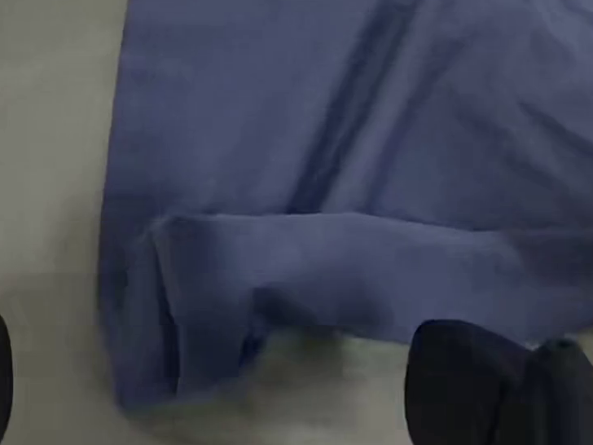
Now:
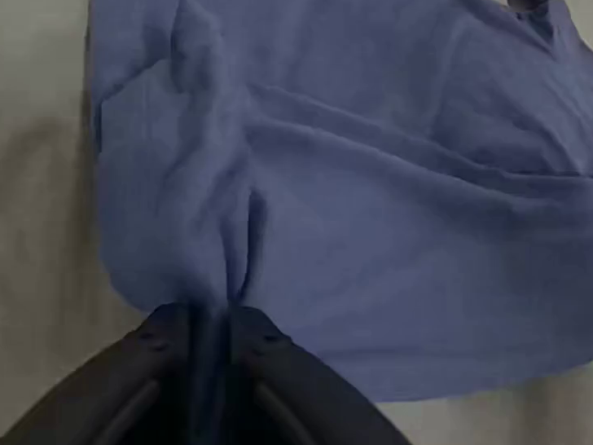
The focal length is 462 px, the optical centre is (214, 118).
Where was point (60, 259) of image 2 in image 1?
[109, 209]
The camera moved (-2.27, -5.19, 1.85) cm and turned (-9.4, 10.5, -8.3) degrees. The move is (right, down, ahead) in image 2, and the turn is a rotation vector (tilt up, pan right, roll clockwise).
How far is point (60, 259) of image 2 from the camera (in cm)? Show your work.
Same point in image 1: (109, 209)
Lens distortion: too large to triangulate
Depth by eye ≈ 15.5 cm
